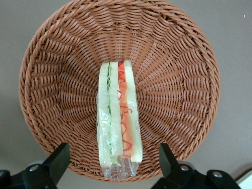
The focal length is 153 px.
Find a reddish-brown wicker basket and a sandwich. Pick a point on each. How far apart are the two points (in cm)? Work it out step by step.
Reddish-brown wicker basket: at (177, 75), depth ~ 25.9 cm
Sandwich: at (117, 120), depth ~ 18.5 cm
Offset across the image ~ 11.7 cm
Depth offset = 25.9 - 18.5 = 7.4 cm
Distance = sqrt(offset across the image**2 + depth offset**2) = sqrt(11.7**2 + 7.4**2) = 13.8 cm
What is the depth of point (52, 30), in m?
0.197
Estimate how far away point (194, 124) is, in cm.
25.1
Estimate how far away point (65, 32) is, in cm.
21.3
